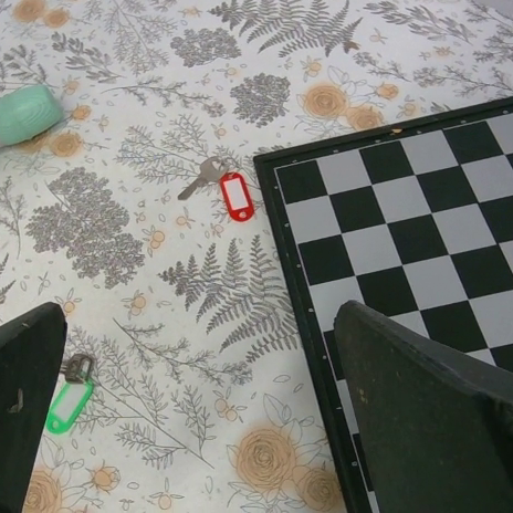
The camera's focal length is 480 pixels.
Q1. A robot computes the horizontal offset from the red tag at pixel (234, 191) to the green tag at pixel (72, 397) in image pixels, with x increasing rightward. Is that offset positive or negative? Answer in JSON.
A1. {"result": "negative"}

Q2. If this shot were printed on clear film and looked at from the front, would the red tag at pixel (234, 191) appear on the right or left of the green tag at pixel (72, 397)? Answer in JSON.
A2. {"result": "right"}

